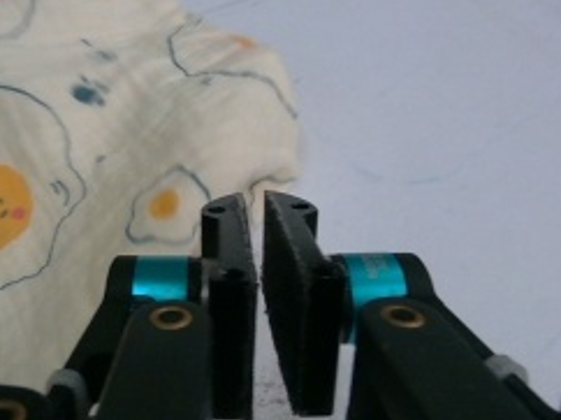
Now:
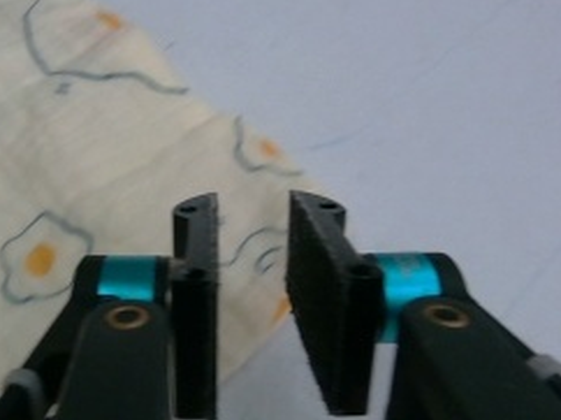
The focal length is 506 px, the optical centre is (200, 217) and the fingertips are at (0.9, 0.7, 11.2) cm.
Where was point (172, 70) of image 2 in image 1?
[294, 96]
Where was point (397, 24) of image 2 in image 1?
[480, 92]
